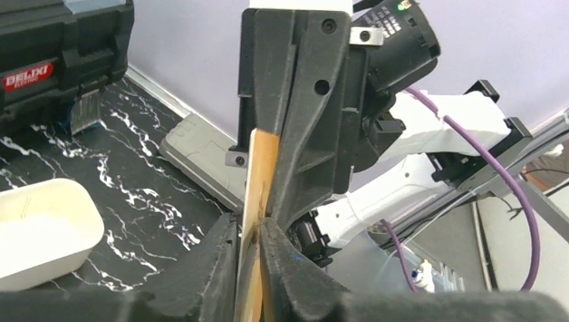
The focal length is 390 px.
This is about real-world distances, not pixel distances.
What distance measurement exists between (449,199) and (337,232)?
0.352 metres

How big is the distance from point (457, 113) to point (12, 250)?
55.8 centimetres

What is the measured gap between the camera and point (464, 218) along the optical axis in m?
3.253

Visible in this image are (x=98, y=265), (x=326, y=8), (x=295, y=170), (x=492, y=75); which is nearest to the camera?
(x=295, y=170)

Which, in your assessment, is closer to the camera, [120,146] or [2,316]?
[2,316]

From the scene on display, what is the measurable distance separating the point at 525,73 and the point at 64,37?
0.734 meters

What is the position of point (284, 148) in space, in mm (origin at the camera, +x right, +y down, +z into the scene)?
(0, -6, 182)

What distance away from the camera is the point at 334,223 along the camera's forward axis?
616mm

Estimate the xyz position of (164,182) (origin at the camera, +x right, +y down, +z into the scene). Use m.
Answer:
(-0.215, 0.039, 0.686)

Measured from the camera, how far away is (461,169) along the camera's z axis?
0.507 metres

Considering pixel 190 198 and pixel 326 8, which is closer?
pixel 326 8

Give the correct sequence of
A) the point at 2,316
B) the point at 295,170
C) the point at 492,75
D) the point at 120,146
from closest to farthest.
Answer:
the point at 2,316
the point at 295,170
the point at 120,146
the point at 492,75

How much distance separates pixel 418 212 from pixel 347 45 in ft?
2.545

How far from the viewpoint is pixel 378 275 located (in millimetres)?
894

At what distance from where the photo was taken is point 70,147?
610 millimetres

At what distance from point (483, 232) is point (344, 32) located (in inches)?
136.18

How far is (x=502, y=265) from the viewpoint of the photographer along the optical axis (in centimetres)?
290.5

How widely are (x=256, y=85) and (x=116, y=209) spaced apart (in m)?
0.480

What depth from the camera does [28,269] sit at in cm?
40.2

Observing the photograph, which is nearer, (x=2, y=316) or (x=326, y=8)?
(x=2, y=316)

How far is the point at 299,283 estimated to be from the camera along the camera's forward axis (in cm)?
8.0

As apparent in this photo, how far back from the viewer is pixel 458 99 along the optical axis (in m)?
0.455

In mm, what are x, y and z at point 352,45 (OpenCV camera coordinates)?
(38, -65, 227)
